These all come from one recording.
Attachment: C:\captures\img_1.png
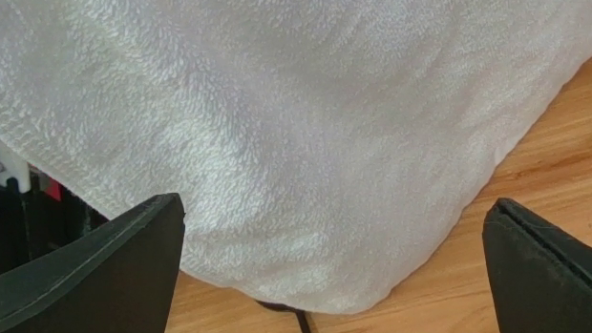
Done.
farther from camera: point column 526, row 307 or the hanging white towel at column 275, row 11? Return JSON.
{"estimate": "hanging white towel at column 275, row 11"}
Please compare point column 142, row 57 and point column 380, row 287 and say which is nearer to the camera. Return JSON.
{"estimate": "point column 142, row 57"}
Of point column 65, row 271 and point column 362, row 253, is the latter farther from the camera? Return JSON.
{"estimate": true}
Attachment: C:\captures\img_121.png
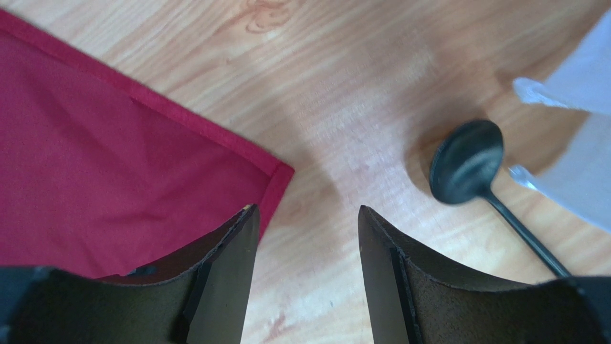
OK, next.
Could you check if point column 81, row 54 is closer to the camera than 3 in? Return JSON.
{"estimate": false}
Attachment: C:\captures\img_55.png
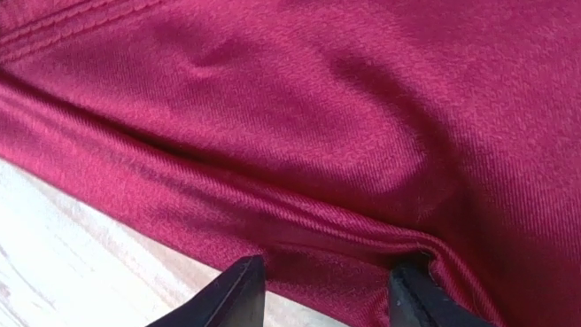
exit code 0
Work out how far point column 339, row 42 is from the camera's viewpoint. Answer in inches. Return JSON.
{"estimate_in": 5.5}
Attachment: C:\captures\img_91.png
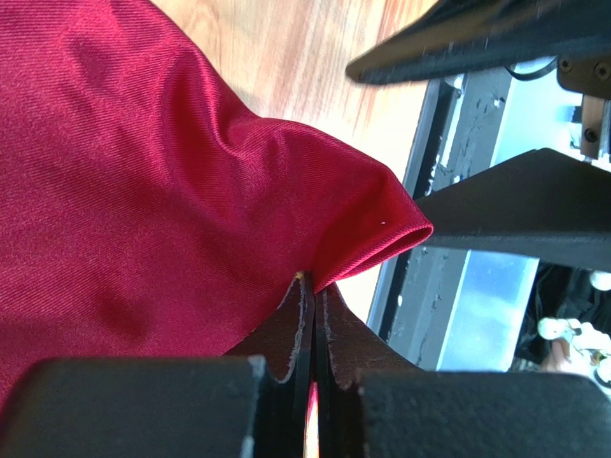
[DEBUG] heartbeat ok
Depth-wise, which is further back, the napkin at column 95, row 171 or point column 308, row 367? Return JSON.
{"estimate": "napkin at column 95, row 171"}
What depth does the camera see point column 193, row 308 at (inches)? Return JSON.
{"estimate_in": 5.9}
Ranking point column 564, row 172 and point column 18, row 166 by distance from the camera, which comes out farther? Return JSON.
{"estimate": "point column 564, row 172"}
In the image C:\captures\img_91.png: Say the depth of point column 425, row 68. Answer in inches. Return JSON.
{"estimate_in": 4.2}
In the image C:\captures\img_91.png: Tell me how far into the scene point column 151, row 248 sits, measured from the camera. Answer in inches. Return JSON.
{"estimate_in": 5.3}
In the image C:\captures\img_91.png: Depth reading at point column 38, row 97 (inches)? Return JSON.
{"estimate_in": 4.1}
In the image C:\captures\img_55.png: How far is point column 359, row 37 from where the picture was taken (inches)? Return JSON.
{"estimate_in": 5.5}
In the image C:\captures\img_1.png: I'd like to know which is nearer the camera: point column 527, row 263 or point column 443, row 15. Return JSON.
{"estimate": "point column 527, row 263"}
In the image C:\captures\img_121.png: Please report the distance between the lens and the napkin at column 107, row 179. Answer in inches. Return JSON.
{"estimate_in": 6.7}
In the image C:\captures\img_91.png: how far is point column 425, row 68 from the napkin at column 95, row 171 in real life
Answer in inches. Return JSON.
{"estimate_in": 3.7}
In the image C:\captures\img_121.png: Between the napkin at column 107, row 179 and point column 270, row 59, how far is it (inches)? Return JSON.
{"estimate_in": 4.4}
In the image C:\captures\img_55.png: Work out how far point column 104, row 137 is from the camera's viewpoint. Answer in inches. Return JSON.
{"estimate_in": 6.4}
